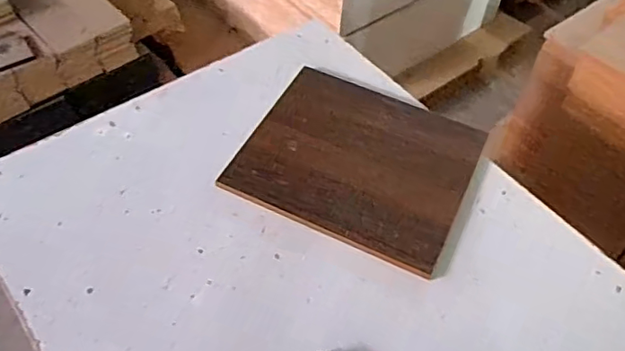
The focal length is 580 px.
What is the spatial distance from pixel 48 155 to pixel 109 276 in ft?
0.889

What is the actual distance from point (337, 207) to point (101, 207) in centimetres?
37.2

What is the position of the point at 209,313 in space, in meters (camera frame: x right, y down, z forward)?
(-0.137, 0.185, 0.780)

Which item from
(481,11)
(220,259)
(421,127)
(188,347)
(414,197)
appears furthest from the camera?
(481,11)

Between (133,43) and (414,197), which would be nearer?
(414,197)

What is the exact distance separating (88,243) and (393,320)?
460 mm

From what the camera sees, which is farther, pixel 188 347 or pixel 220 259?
pixel 220 259

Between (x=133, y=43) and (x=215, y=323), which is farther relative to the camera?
(x=133, y=43)

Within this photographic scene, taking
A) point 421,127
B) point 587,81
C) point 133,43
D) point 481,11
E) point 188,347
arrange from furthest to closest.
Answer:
1. point 481,11
2. point 133,43
3. point 587,81
4. point 421,127
5. point 188,347

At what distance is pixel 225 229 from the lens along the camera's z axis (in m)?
0.886

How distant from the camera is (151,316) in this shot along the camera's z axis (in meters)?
0.778

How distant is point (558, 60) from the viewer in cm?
171.3

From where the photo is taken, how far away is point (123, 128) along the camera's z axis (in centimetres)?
101.2

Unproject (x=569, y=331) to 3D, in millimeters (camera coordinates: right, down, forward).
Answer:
(330, 201, 748)

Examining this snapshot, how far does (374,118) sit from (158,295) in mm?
493

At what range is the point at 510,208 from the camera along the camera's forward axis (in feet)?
2.994

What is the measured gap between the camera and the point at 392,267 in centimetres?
85.0

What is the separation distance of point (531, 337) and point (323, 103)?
527 mm

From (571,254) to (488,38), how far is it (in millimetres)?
1979

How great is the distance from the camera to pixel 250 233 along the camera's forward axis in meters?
0.879

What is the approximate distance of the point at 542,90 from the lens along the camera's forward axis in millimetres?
1758

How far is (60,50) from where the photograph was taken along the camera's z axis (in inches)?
68.44

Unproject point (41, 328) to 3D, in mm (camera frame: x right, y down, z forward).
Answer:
(-358, 202, 772)
